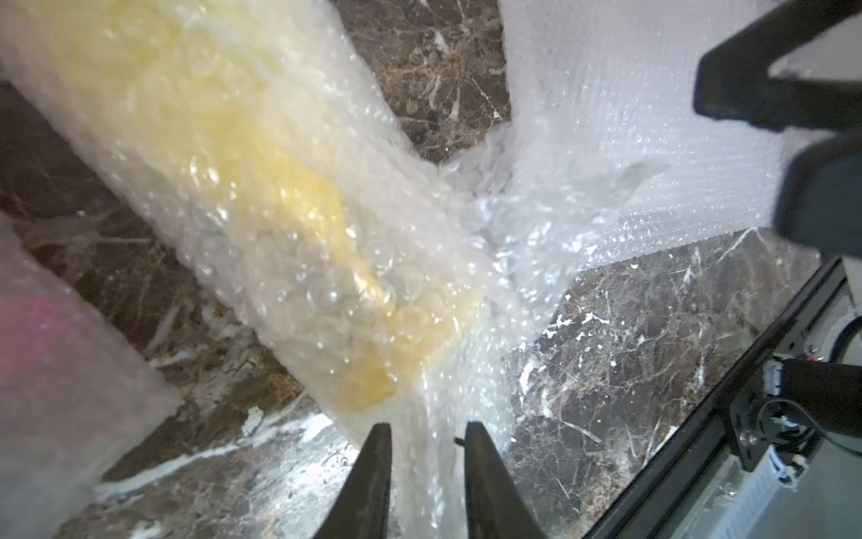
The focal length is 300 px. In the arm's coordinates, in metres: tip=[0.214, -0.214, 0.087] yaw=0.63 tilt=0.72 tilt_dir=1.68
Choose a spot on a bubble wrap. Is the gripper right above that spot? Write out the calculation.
Bubble wrap: pixel (85, 399)
Going straight down, the gripper lands at: (370, 386)
Offset right in the image: about -0.093 m
Offset up in the image: about 0.015 m (measured in the arm's xy plane; from this camera angle, the point appears below the landing spot)
Image right, in the arm's axes = (cos(yaw), sin(yaw)) = (cos(0.63), sin(0.63)) = (0.808, 0.589)
Image up, in the arm's axes = (-sin(yaw), cos(yaw)) = (-0.589, 0.808)
Move = offset right * image right + offset up * image up = -0.093 * (0.808, 0.589) + 0.015 * (-0.589, 0.808) = (-0.084, -0.043) m
New position = tip + move = (0.214, -0.214) + (-0.084, -0.043) = (0.130, -0.257) m
Length of the move = sqrt((-0.084)^2 + (-0.043)^2) = 0.094 m
Lined up (within 0.02 m)? 0.094 >= 0.02, so no
